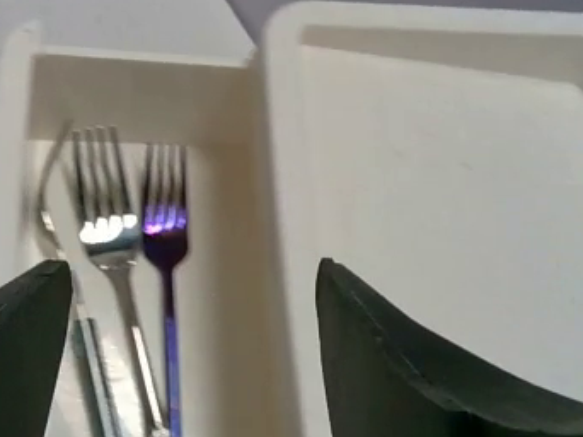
Query: The point at (74, 393) and the point at (336, 279): distance?
A: 0.061 meters
B: 0.180 meters
C: 0.105 meters
D: 0.309 meters
Result: B
Query: Range to the silver fork at (101, 231)?
A: 0.185 meters
B: 0.307 meters
C: 0.509 meters
D: 0.844 meters
Result: B
Query: Tell me the distance from the viewpoint to the purple fork at (164, 221).
A: 0.314 meters
B: 0.587 meters
Result: A
Query: Calculate the distance from the point at (503, 164) to the silver fork at (101, 231).
A: 0.185 meters
B: 0.109 meters
C: 0.064 meters
Result: A
